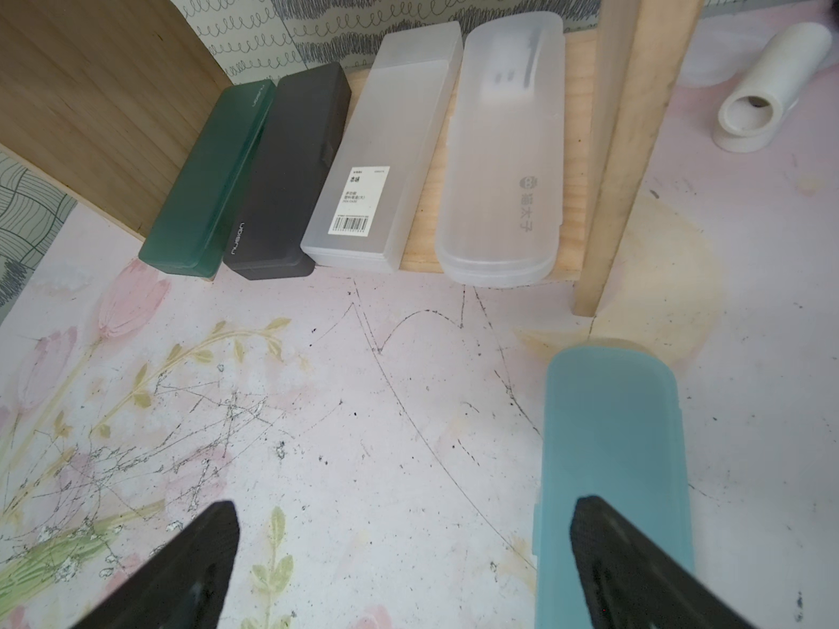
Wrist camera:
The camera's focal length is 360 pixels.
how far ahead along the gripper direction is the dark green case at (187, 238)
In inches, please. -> 9.2 inches
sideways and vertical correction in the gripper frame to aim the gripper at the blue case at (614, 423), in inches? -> right 5.1 inches and down 2.6 inches
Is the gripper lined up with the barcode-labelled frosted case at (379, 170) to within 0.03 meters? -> no
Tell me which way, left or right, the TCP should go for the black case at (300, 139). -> left
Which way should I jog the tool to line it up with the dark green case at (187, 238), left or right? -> left
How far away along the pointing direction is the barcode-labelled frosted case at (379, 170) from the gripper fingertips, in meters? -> 0.211 meters
